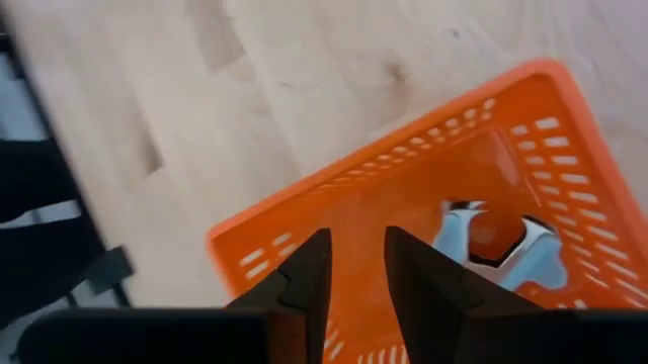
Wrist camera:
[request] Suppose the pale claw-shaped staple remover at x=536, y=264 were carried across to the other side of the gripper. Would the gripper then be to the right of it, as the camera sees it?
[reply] yes
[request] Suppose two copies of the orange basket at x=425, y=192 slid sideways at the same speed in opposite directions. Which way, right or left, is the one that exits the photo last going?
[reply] left
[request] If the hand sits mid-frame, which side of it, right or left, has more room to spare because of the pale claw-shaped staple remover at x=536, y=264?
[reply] left
